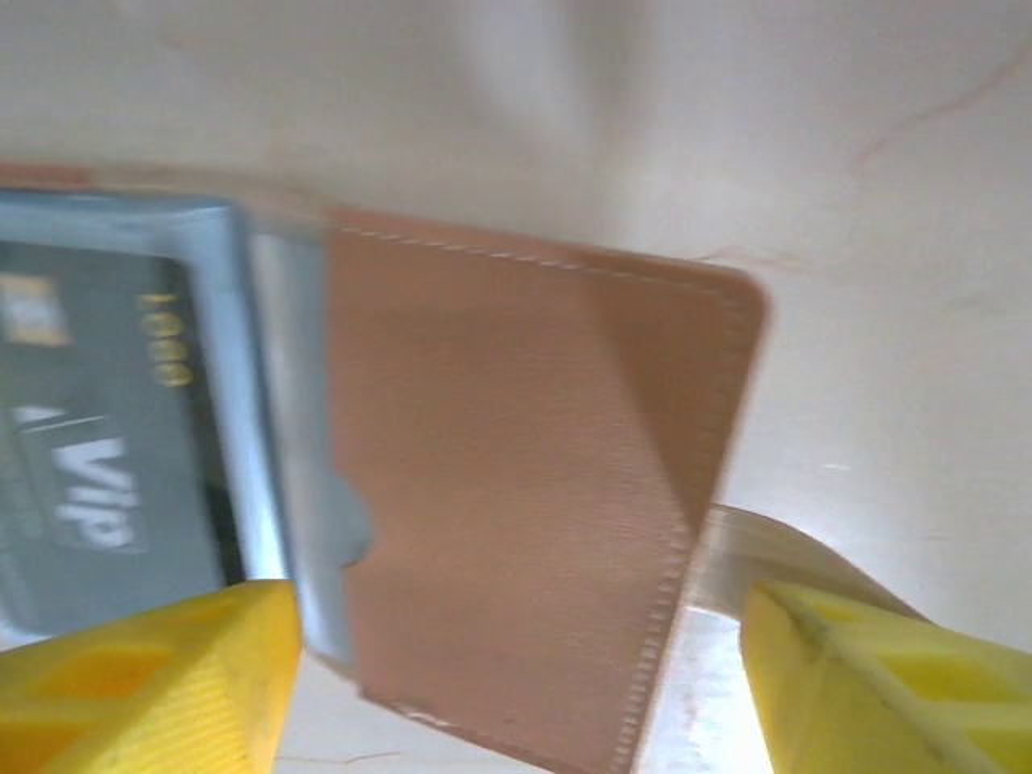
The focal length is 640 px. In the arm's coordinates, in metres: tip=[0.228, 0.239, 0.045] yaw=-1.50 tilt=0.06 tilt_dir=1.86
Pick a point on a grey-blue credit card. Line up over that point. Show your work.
Grey-blue credit card: at (97, 436)
Where the gripper would land: (525, 566)
Gap right in the image ≈ -0.071 m
Gap up in the image ≈ 0.018 m
Image right, in the arm's axes = (cos(yaw), sin(yaw)) = (cos(-1.50), sin(-1.50)) = (0.071, -0.997)
Image up, in the arm's axes = (-sin(yaw), cos(yaw)) = (0.997, 0.071)
Move = gap right × image right + gap up × image up = -0.071 × (0.071, -0.997) + 0.018 × (0.997, 0.071) = (0.013, 0.072) m
Goal = tip + move = (0.228, 0.239) + (0.013, 0.072) = (0.241, 0.311) m
Distance to move = √(0.013² + 0.072²) = 0.073 m
Lined up already (within 0.02 m)? 0.073 ≥ 0.02, so no
